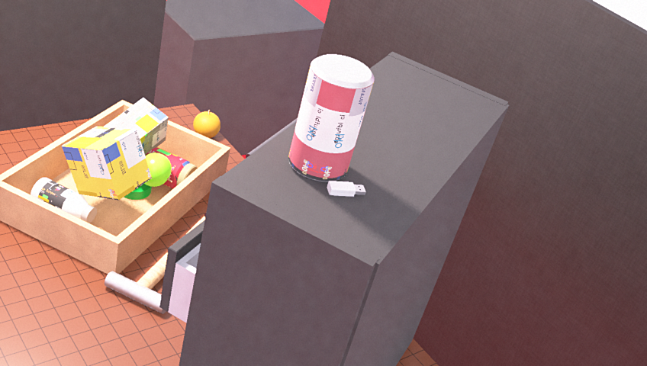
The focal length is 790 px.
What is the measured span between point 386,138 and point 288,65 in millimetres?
2048

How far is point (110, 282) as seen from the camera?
1.289 m

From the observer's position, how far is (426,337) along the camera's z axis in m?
1.879

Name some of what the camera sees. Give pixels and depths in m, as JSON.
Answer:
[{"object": "can", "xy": [330, 117], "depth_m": 0.788}, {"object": "USB stick", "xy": [345, 188], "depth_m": 0.821}, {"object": "bottle", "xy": [64, 199], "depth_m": 1.387}, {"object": "box", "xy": [107, 162], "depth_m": 1.320}]

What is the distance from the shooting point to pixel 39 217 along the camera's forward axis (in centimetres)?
133.4

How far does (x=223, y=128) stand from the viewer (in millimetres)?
2937

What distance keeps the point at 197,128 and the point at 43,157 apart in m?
0.367

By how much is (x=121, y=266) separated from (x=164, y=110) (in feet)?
1.816

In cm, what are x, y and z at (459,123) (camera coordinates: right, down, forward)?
(17.6, -7.7, 101.9)

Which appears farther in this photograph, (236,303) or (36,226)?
(36,226)

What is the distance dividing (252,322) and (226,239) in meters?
0.102

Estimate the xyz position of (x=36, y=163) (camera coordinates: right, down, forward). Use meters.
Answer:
(-0.520, -0.035, 1.425)

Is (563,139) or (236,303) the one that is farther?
(563,139)

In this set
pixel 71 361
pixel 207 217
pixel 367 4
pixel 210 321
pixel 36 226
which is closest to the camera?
pixel 207 217

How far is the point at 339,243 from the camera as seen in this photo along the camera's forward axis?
2.488 ft

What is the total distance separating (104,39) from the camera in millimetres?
1841

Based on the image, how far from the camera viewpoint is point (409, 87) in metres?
1.074

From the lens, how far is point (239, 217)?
0.795 meters
